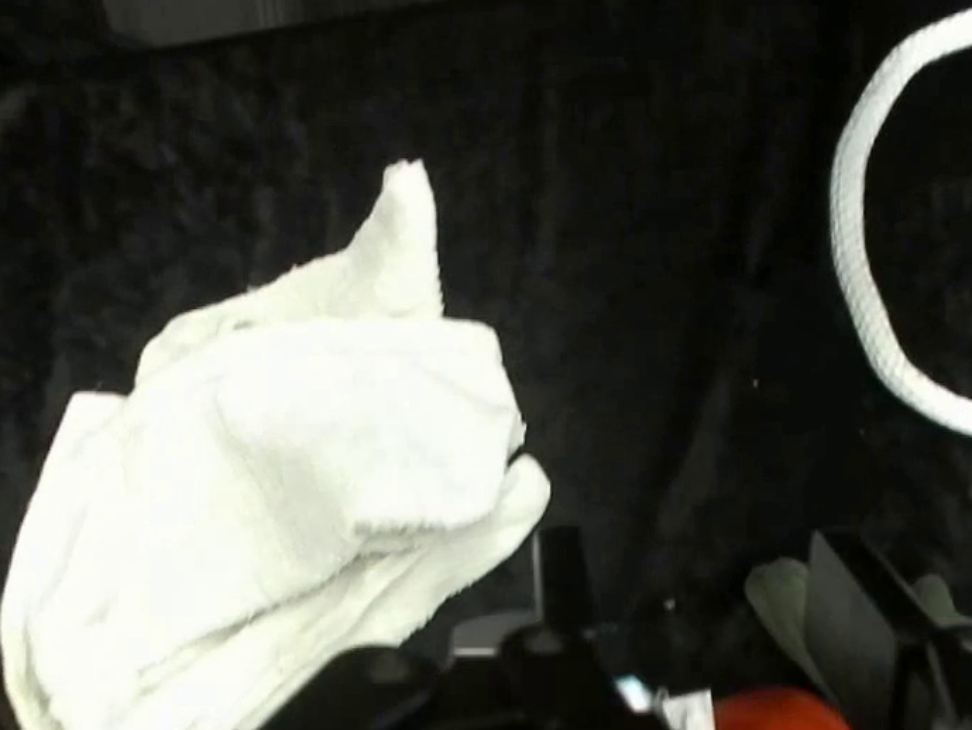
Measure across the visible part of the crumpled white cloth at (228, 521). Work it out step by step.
Physical span ≈ 23.0 cm
Edges: (3, 680), (495, 333)
Apparent span = sqrt((495 - 3)^2 + (680 - 333)^2) = 602 px
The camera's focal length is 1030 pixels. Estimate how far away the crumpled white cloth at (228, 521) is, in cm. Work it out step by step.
Depth = focal length * physical span / apparent span = 1030 * 23.0 / 602 = 39.4 cm
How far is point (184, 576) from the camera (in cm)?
37.0
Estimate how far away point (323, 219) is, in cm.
42.8
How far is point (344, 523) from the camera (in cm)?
35.2
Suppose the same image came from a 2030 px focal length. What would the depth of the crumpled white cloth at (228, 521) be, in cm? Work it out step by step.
Depth = focal length * physical span / apparent span = 2030 * 23.0 / 602 = 77.6 cm
